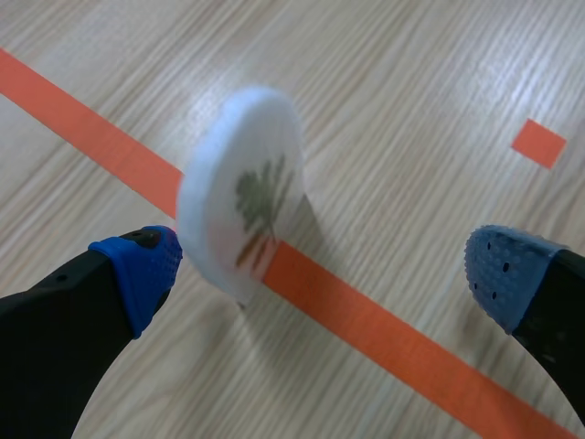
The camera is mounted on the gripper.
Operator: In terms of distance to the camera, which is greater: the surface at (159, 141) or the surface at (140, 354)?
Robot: surface at (159, 141)
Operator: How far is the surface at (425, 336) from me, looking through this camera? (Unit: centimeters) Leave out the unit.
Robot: 15.0
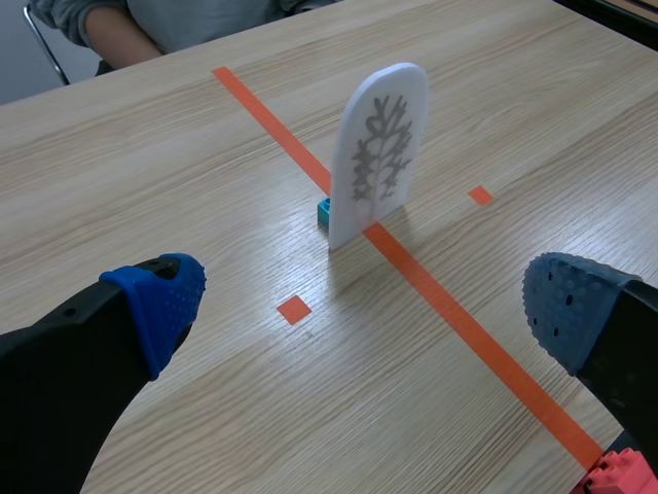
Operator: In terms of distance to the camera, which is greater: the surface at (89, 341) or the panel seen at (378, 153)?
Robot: panel seen at (378, 153)
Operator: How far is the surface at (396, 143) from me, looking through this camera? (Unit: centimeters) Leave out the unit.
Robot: 30.7
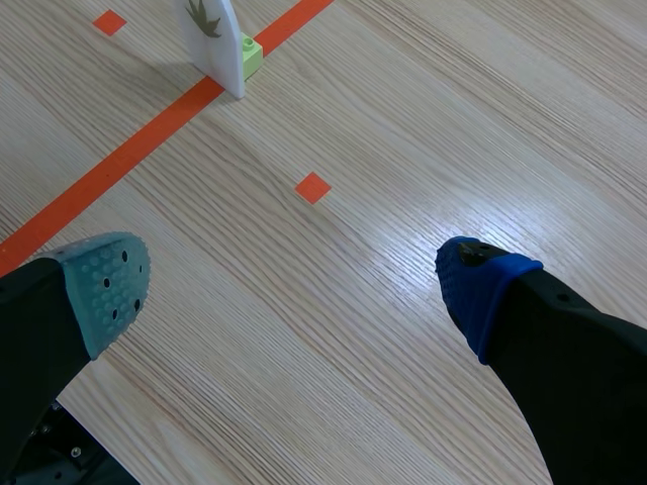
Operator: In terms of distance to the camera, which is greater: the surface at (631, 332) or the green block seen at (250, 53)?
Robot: green block seen at (250, 53)
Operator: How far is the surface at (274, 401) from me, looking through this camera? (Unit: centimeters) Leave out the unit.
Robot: 25.2
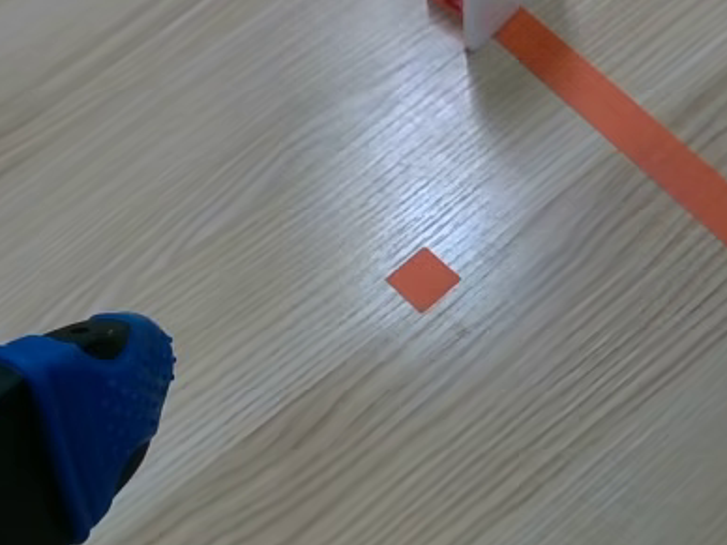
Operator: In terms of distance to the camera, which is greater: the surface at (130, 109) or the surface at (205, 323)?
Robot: surface at (130, 109)
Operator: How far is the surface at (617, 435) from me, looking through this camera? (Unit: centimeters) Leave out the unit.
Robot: 24.2
